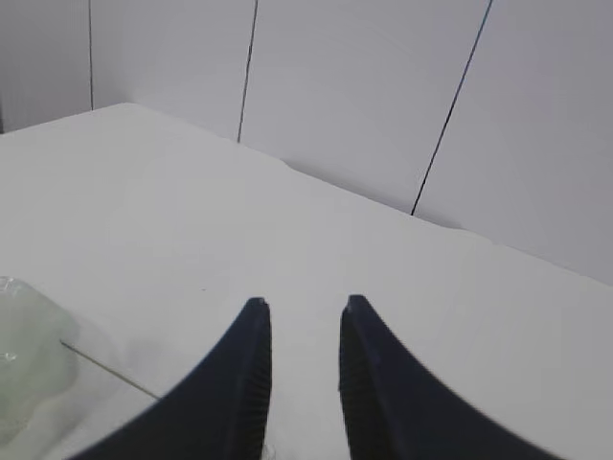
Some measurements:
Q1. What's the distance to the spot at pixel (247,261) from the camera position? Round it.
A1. I'd say 67 cm.

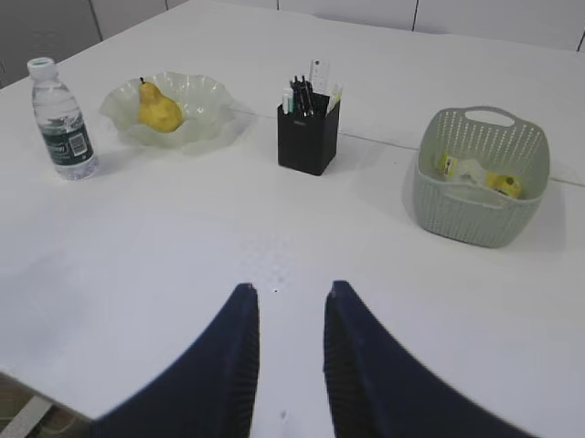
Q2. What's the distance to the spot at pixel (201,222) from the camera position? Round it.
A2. I'd say 61 cm.

